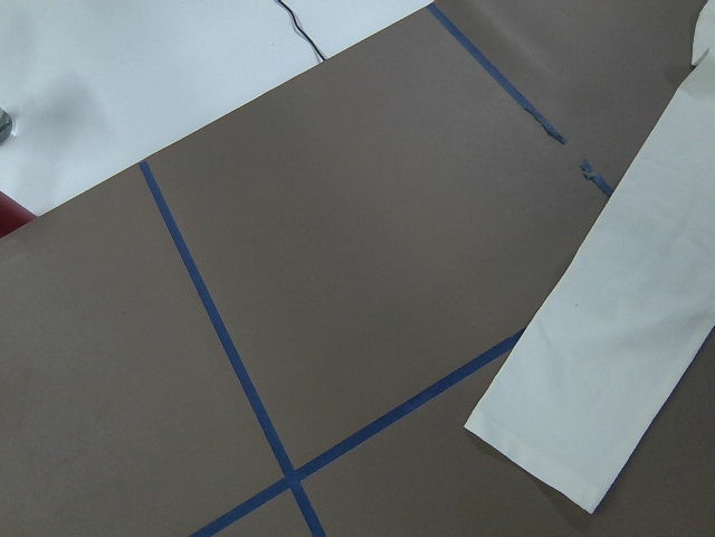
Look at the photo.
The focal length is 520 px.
<question>Find the distance between the surface at (533,102) and the camera. Tell me briefly.</question>
<answer>57.1 centimetres, roughly.</answer>
<question>Find the distance between the surface at (205,86) and the camera. Tell me briefly.</question>
<answer>77.8 centimetres, roughly.</answer>
<question>Find the distance between the surface at (277,30) and the camera. Tell me briefly.</question>
<answer>80.9 centimetres, roughly.</answer>
<question>Find the distance between the surface at (312,226) and the camera. Tell me briefly.</question>
<answer>54.8 centimetres, roughly.</answer>
<question>Find the distance between the surface at (494,289) and the camera. Tell me briefly.</question>
<answer>49.5 centimetres, roughly.</answer>
